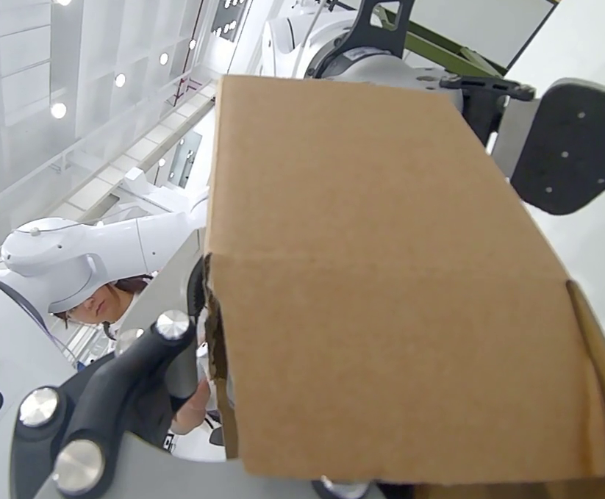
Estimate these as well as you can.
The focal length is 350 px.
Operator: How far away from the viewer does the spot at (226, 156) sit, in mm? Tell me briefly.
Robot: From the viewpoint of this photo, the spot at (226, 156) is 90mm away.
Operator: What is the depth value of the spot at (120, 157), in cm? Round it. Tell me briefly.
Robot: In camera coordinates, the spot at (120, 157) has a depth of 555cm.
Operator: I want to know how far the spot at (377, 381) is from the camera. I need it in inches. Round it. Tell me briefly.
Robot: The spot at (377, 381) is at a depth of 3in.
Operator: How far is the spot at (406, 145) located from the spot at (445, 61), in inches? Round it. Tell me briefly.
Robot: The real-world distance between the spot at (406, 145) and the spot at (445, 61) is approximately 30in.
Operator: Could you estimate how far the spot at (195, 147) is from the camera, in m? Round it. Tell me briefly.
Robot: The spot at (195, 147) has a depth from the camera of 6.17m.
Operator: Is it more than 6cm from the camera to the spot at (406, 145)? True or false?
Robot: True.
